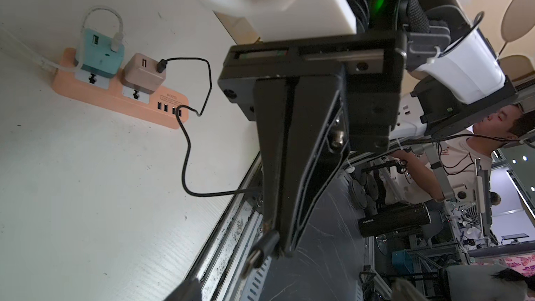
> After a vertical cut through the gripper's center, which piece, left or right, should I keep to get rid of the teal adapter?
right
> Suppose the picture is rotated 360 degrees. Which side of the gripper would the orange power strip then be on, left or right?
left
